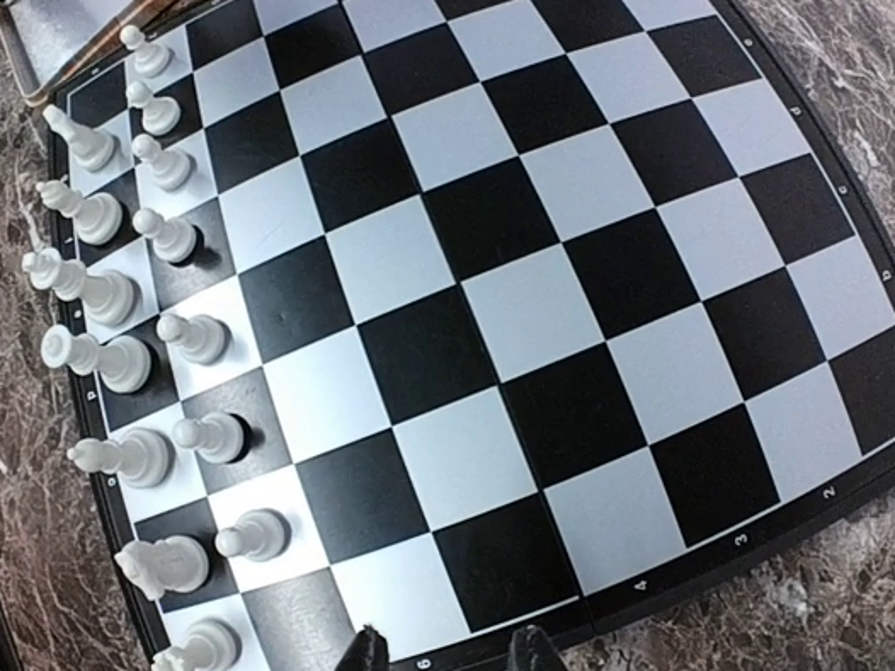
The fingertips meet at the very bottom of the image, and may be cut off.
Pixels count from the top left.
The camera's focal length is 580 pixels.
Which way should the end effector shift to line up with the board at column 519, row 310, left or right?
Right

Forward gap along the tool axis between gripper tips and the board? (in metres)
Roughly 0.092 metres

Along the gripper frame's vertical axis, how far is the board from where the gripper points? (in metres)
Up: 0.029 metres

